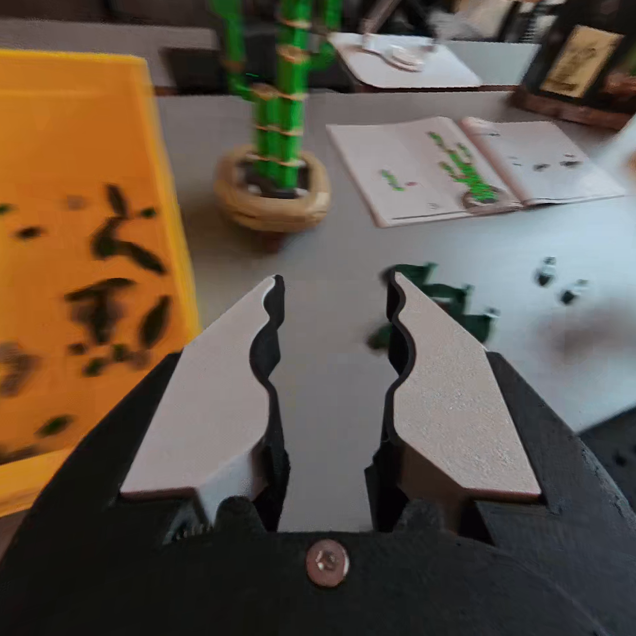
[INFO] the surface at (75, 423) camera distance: 0.241 metres
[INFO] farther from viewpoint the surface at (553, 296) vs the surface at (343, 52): The surface at (343, 52)
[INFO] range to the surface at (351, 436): 0.262 metres
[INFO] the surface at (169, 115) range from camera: 0.420 metres
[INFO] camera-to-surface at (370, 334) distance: 0.308 metres
